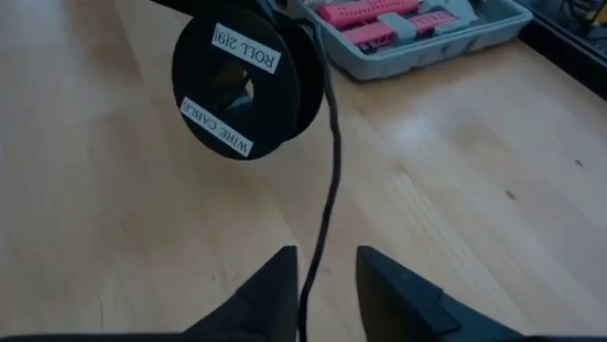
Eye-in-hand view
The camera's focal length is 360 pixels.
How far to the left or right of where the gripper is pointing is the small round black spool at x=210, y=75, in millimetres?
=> 49 mm left
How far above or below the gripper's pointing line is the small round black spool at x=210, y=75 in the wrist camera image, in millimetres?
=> 51 mm up
